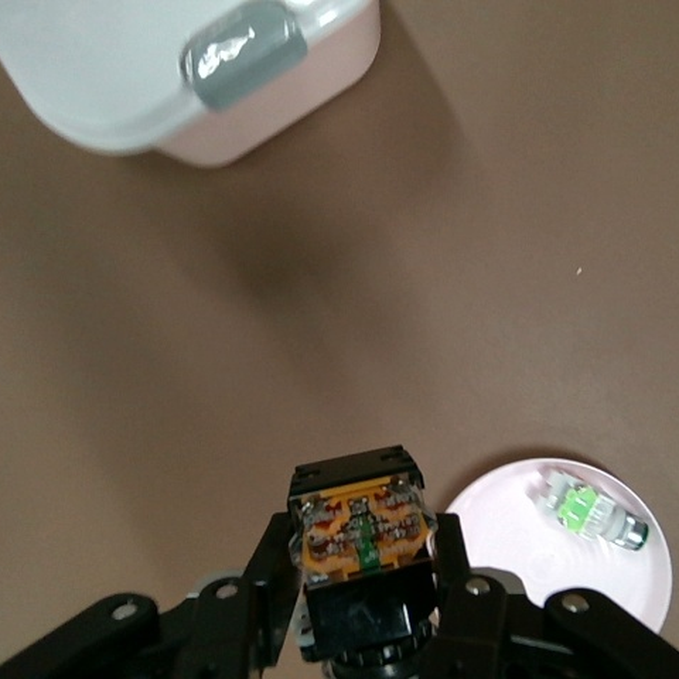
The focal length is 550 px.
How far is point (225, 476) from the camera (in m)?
0.455
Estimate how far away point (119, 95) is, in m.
0.294
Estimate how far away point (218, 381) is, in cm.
45.4
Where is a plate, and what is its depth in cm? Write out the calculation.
Pixel: (508, 536)
Edges: (447, 509), (670, 558)
Apparent size = √((670 − 447)² + (558 − 509)²) = 228 px
Actual size ≈ 17.3 cm
Distance from the camera = focal length × actual size / apparent size = 550 × 17.3 / 228 = 41.7 cm
